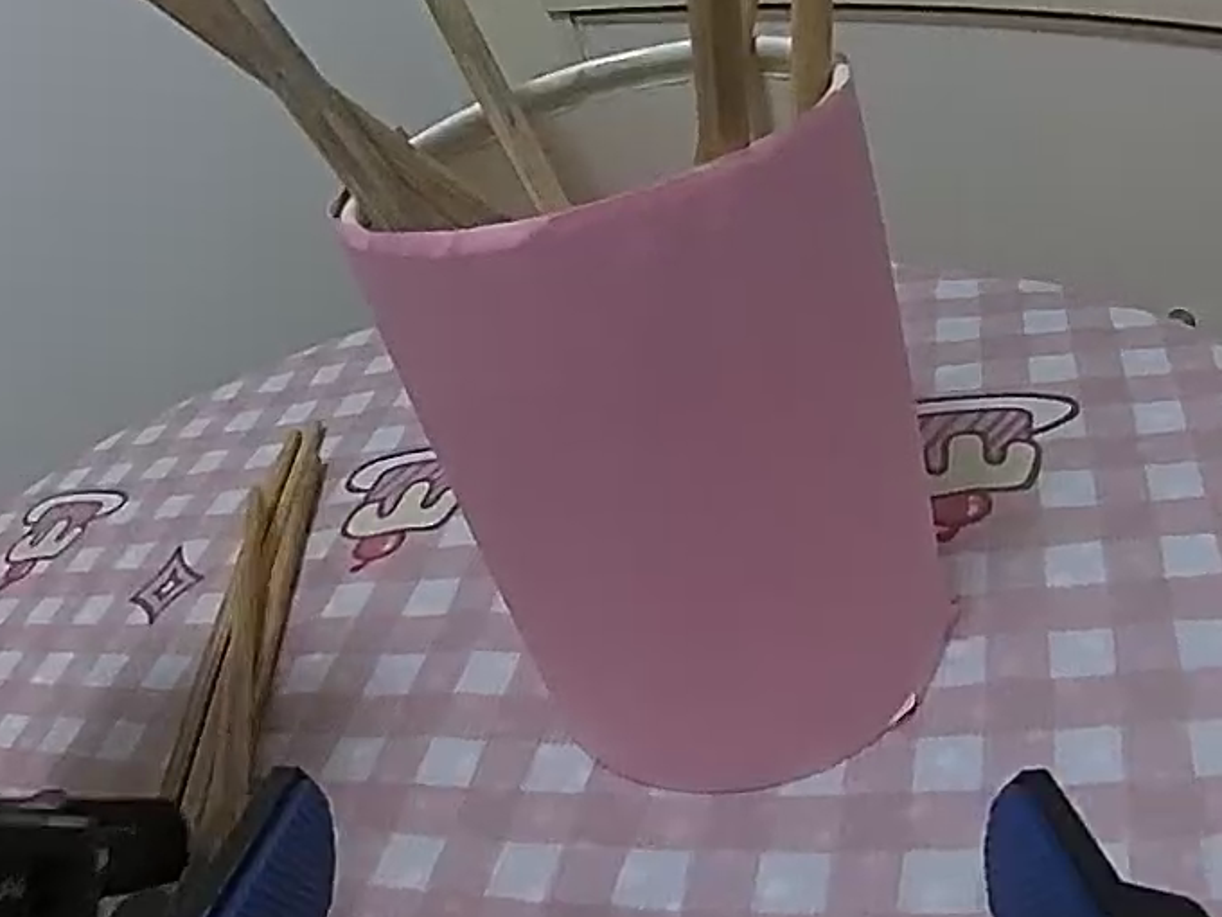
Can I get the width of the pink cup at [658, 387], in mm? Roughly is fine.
71 millimetres
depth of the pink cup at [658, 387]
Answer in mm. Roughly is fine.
141 millimetres
